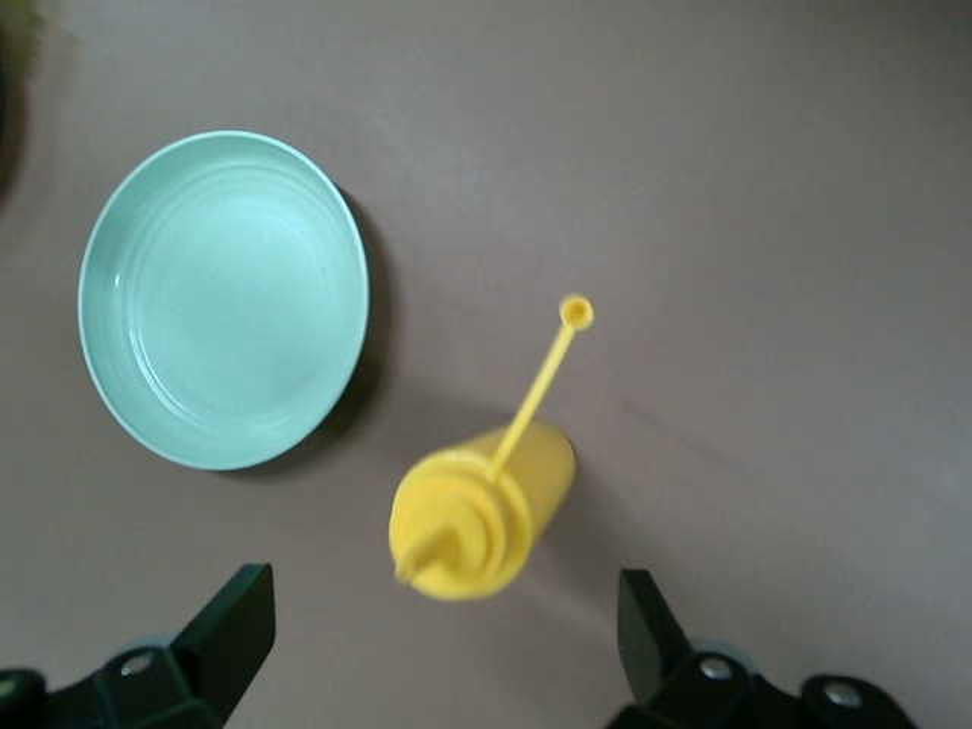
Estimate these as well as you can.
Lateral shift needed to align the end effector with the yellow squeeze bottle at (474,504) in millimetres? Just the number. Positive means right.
6

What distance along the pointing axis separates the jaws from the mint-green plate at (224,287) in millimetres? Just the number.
215

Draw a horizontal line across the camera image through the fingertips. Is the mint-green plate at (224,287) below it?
no

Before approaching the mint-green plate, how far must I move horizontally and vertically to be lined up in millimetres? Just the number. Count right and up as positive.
-153, 85

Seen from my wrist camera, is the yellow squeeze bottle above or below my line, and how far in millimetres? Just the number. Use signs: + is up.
16

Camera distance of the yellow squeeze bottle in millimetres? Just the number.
178

